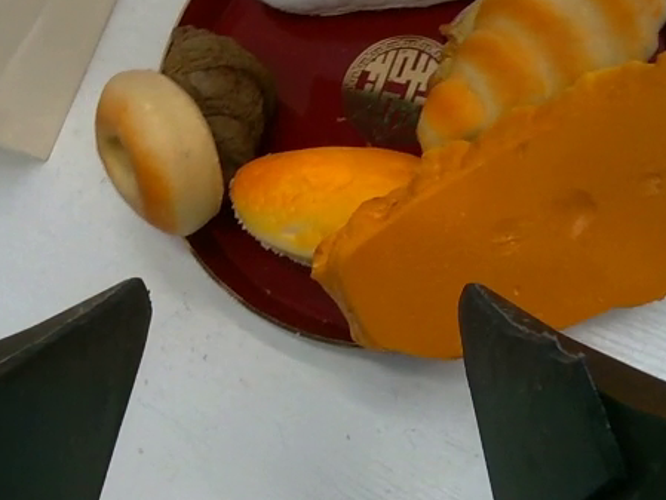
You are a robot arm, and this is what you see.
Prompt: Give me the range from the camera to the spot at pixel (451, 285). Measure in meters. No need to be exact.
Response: 0.23 meters

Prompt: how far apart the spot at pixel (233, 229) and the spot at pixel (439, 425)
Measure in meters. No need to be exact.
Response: 0.16 meters

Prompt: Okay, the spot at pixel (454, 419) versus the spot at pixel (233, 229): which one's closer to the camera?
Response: the spot at pixel (454, 419)

